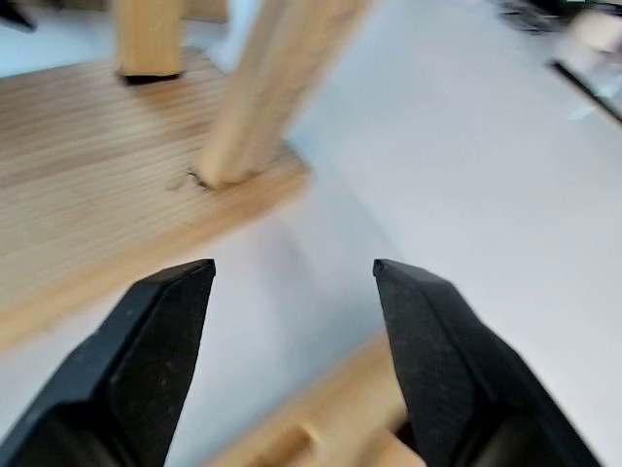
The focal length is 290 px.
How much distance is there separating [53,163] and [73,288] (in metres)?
0.064

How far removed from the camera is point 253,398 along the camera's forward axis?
0.133 metres

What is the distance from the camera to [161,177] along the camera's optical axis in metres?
0.153

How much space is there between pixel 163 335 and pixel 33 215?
10.9 centimetres

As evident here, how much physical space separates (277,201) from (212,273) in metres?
0.095

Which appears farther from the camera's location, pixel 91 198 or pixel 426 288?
pixel 91 198

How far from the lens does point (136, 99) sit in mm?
172

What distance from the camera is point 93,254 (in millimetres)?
127

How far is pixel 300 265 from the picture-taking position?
17.4 cm

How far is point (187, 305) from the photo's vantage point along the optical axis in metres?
0.081

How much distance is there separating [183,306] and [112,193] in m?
0.097

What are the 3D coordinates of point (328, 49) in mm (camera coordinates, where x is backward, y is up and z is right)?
(-104, 71, 8)

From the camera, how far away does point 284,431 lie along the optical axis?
11.9 cm

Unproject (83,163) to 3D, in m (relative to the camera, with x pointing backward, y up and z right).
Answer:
(-0.144, 0.042, -0.109)

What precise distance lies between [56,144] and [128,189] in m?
0.043

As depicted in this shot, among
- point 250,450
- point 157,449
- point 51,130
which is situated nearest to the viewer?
point 157,449

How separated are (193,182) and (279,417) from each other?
0.121 m

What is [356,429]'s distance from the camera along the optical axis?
0.127 m

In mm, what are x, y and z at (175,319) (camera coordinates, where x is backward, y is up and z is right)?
(-74, -17, -32)

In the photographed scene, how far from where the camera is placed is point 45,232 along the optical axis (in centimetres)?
12.5

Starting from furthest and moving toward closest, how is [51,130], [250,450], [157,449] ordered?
[51,130] > [250,450] > [157,449]

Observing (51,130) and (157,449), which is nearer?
(157,449)

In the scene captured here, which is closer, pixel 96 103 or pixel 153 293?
pixel 153 293
